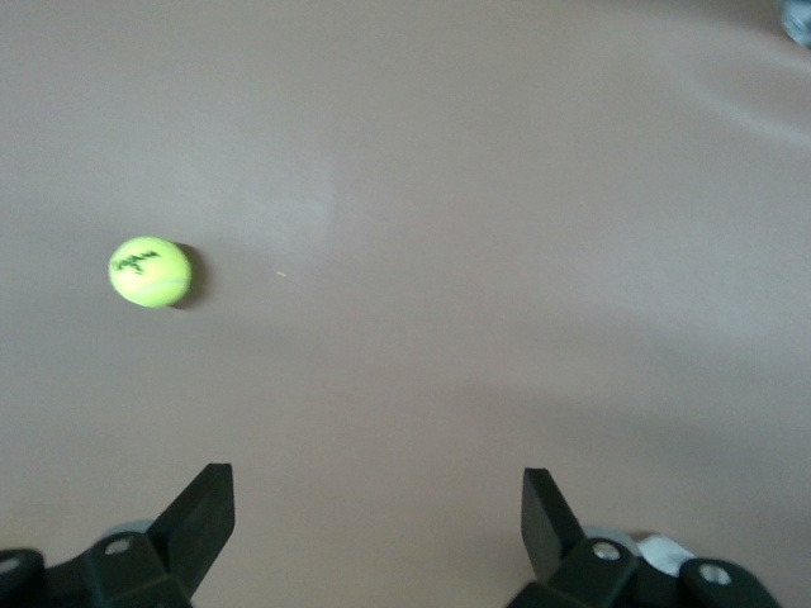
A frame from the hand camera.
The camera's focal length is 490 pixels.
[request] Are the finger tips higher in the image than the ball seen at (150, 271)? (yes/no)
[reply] No
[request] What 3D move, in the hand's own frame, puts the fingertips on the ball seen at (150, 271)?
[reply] Left: 23.2 cm, up: 7.2 cm, forward: 29.9 cm
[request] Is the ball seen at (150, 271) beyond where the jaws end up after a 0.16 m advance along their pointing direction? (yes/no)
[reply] Yes
